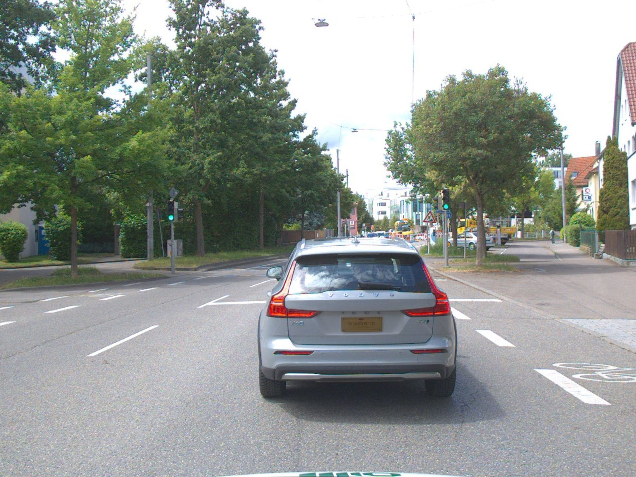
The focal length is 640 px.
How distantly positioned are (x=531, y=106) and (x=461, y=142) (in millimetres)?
2796

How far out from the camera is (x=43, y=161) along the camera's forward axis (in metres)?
25.5

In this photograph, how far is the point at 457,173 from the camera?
88.0ft

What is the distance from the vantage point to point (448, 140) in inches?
919

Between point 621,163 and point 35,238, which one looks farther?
point 35,238

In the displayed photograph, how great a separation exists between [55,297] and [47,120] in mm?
6962

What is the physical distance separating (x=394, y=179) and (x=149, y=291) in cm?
2500

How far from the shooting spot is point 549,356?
826cm

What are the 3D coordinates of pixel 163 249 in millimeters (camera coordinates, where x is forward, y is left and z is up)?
(44548, 10706, -715)

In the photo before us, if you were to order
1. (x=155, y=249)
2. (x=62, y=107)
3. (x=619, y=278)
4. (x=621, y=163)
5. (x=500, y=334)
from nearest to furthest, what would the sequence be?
(x=500, y=334) < (x=619, y=278) < (x=62, y=107) < (x=621, y=163) < (x=155, y=249)

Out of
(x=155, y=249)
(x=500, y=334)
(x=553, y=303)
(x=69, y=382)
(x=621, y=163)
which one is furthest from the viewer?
(x=155, y=249)

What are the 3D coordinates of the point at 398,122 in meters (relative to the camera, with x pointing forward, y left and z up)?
(41.04, -5.14, 7.08)

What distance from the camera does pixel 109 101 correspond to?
25864 mm

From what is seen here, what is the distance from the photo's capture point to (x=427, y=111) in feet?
80.2

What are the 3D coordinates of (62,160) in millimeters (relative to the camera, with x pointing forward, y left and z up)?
(27668, 11019, 3193)

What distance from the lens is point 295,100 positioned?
164 ft

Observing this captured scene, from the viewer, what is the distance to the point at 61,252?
38.7 metres

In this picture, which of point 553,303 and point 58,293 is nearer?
point 553,303

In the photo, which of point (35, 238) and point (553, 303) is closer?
point (553, 303)

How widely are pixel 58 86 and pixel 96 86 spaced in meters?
2.19

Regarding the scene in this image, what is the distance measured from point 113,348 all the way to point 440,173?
794 inches

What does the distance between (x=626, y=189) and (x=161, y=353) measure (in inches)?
1484

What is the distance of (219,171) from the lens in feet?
113
